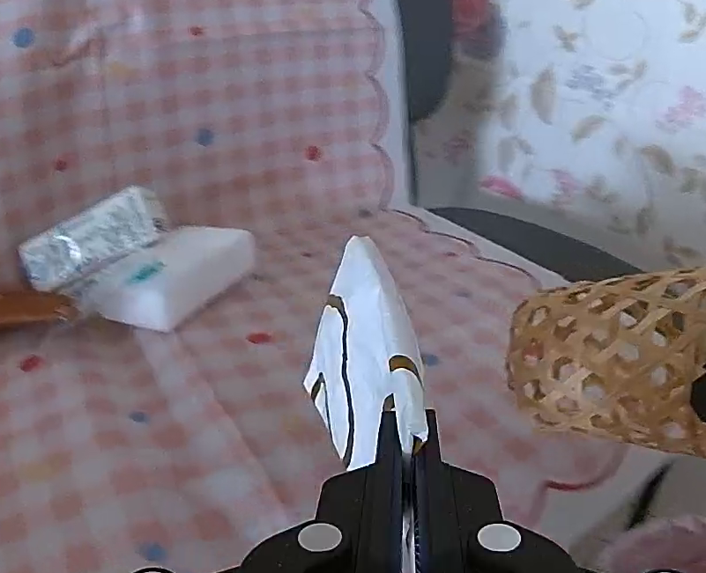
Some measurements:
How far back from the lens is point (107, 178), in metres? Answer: 0.415
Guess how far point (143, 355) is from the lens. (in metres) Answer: 0.309
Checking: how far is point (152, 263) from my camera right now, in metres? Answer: 0.339
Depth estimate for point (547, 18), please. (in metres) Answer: 0.648
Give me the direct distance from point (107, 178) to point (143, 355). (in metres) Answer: 0.186
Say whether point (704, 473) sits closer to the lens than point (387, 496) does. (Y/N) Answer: N
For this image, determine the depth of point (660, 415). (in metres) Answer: 0.176
